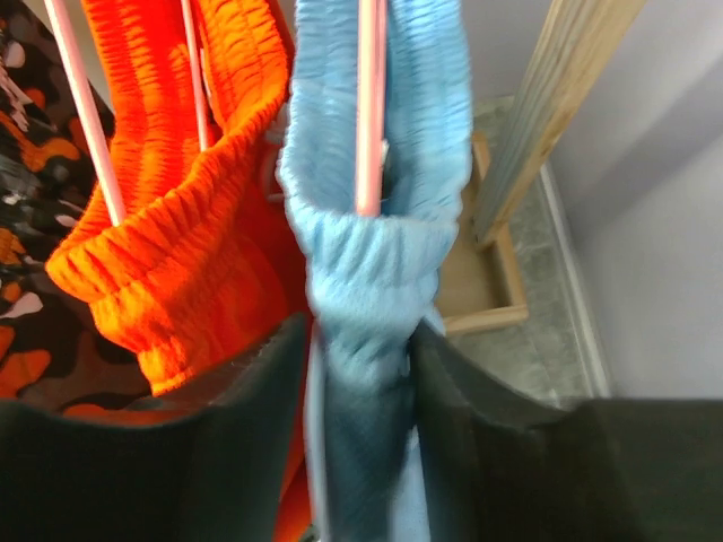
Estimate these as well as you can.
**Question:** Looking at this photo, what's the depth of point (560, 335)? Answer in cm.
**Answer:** 52.6 centimeters

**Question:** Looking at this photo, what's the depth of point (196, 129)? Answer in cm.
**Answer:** 23.8 centimeters

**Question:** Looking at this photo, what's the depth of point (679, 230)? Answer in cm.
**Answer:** 37.9 centimeters

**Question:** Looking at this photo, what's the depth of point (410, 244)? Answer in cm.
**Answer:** 10.9 centimeters

